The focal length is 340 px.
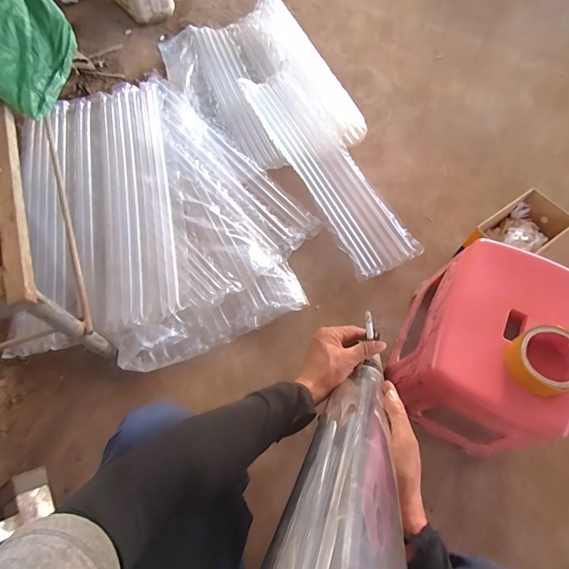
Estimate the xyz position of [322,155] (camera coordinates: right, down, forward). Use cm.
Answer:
(11.3, -38.2, 100.8)

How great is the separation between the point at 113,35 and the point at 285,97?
37.01 inches

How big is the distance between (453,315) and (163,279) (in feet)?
2.00

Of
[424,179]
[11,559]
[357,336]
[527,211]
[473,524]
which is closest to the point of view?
[11,559]

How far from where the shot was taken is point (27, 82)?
64.2 centimetres

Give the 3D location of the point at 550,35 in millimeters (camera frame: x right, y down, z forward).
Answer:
(1049, -980, 1333)

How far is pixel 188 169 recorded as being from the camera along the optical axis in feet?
3.18

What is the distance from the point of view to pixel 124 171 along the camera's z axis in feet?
3.10

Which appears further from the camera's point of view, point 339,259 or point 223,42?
point 223,42

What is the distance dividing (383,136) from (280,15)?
0.70m

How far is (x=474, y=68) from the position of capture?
1223mm

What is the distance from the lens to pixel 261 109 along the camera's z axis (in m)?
1.06

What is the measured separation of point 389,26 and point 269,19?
478mm

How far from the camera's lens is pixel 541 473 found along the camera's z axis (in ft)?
2.23

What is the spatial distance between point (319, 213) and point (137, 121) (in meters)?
0.62

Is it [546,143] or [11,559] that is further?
[546,143]

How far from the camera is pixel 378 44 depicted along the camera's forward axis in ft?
4.30

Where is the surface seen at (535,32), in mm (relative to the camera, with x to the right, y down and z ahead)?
(996, -999, 1341)

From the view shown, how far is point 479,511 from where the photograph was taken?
26.04 inches

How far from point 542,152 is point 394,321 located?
0.79 meters

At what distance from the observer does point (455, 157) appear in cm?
104.7

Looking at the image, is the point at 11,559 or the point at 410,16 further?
the point at 410,16

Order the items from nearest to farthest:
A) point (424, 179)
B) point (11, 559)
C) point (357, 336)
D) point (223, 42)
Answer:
point (11, 559)
point (357, 336)
point (424, 179)
point (223, 42)
